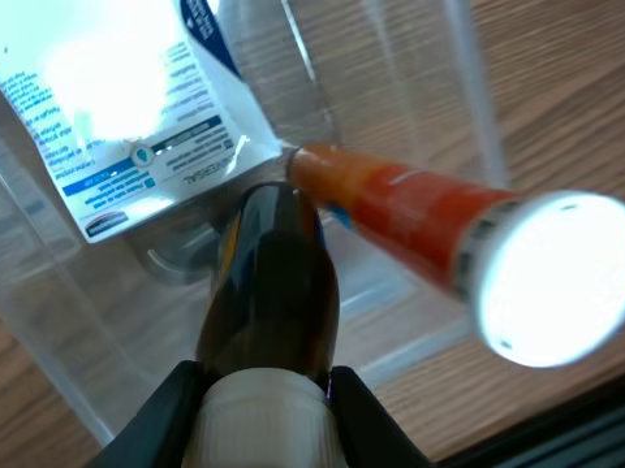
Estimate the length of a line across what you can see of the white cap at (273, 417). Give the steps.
True size ~ 2.4 cm
Edge pixels: (197, 417), (332, 417)
Apparent size = 332 - 197 = 135 px
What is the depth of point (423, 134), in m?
0.211
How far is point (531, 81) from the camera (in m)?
0.212
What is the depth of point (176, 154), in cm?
15.0
